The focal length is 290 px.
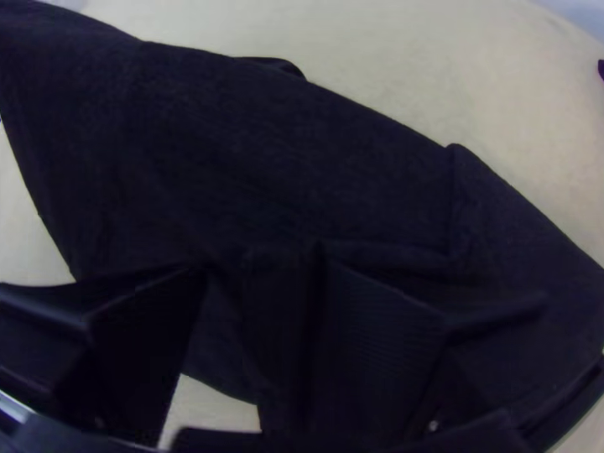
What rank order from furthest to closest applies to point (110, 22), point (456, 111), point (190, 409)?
point (110, 22)
point (456, 111)
point (190, 409)

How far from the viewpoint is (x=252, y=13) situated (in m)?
0.237

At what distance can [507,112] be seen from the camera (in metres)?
0.171

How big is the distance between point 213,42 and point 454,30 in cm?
24.0

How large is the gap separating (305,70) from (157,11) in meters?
0.275

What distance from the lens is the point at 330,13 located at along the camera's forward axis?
222 mm

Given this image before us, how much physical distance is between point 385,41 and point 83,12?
661 millimetres

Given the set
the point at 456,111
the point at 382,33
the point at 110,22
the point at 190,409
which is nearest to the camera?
the point at 190,409

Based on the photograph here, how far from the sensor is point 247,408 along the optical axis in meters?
0.145

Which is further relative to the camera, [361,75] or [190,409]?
[361,75]

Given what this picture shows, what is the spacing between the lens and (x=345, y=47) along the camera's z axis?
0.206 meters

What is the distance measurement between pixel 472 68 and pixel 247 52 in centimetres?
20.1

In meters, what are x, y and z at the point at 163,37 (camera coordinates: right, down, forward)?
(-0.157, -0.217, 0.252)

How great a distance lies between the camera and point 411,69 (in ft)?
0.630

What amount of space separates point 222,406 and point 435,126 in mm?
229

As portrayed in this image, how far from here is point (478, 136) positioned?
17.0 cm

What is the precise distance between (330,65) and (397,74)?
2.11 inches

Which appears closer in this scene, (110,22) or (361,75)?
(361,75)

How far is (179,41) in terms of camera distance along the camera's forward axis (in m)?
0.242

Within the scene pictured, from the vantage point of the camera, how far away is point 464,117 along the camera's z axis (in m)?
0.175

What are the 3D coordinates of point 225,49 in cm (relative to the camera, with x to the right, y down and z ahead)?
(-6.9, -16.4, 22.5)

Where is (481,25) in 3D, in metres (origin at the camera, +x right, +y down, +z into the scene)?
(0.193, -0.194, 0.198)
